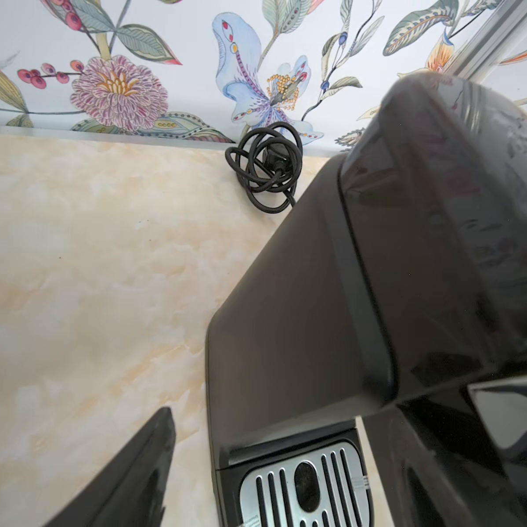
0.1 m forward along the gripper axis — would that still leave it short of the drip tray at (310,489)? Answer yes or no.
no
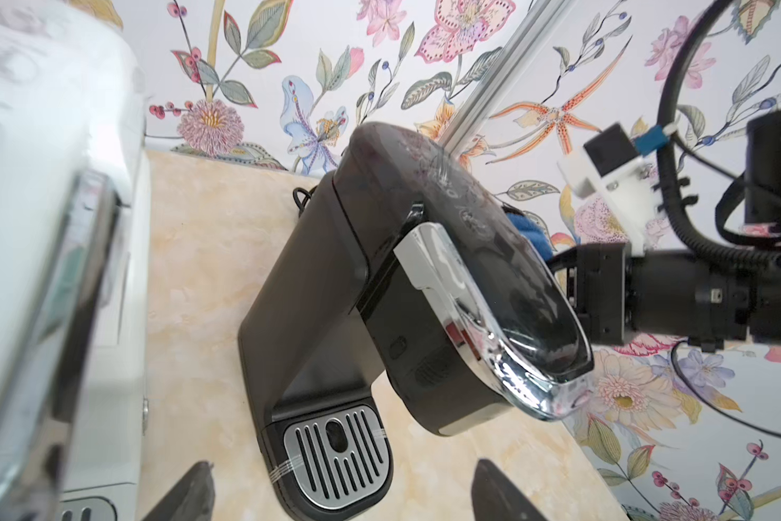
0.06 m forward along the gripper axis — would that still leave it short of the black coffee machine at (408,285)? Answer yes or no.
yes
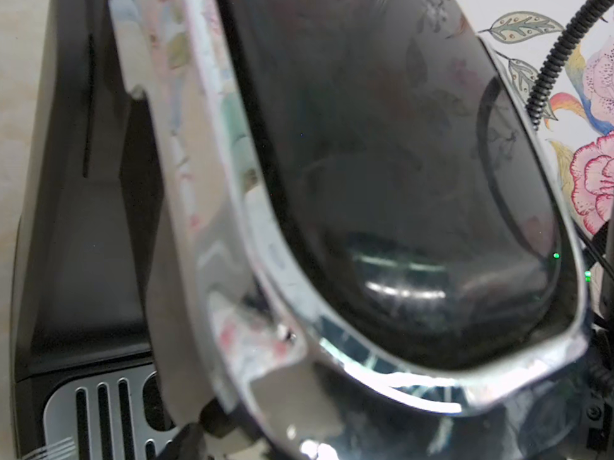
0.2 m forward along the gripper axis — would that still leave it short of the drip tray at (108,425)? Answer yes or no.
no
